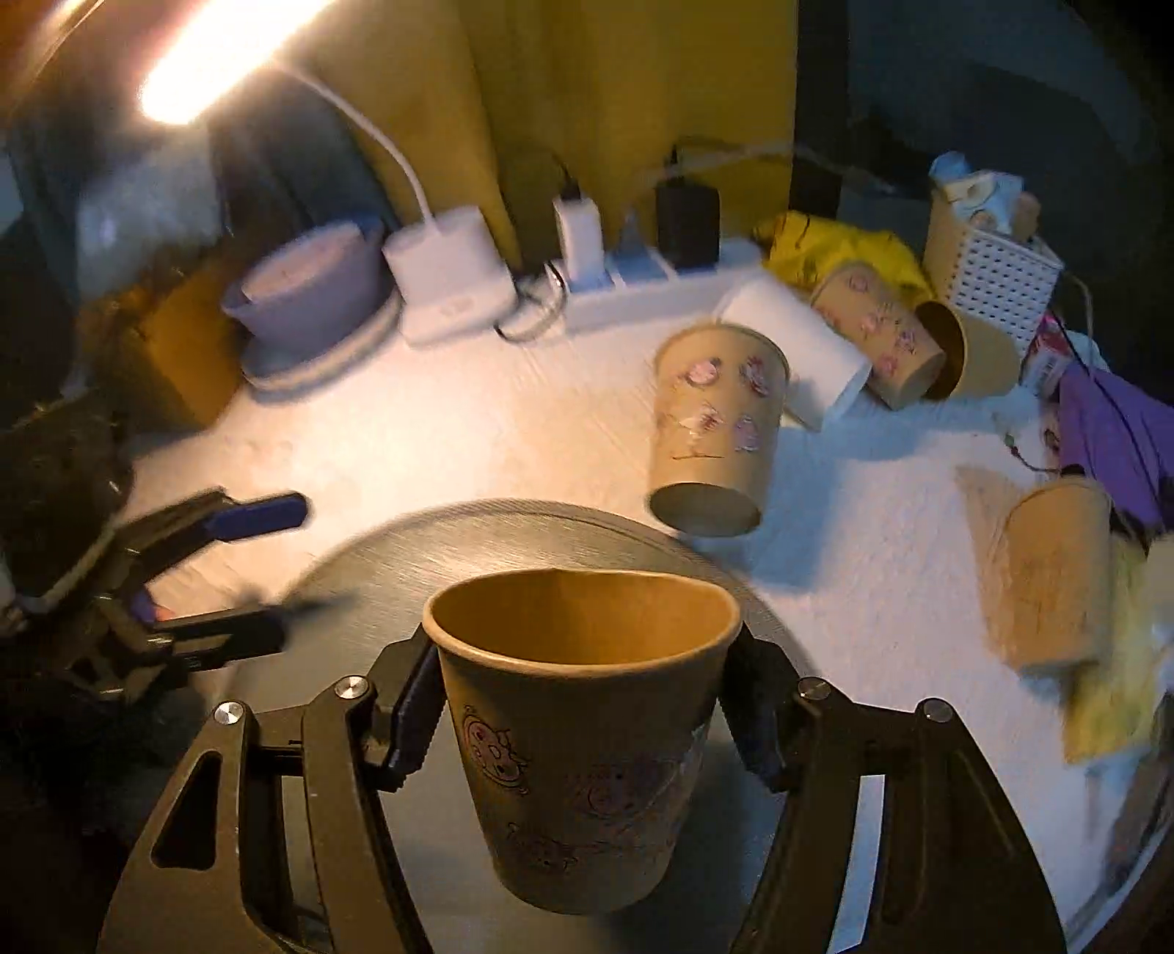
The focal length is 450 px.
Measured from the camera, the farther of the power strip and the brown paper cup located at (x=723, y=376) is the power strip.
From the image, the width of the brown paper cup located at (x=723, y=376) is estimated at 5.5 cm.
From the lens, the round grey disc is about 21.7 cm away.
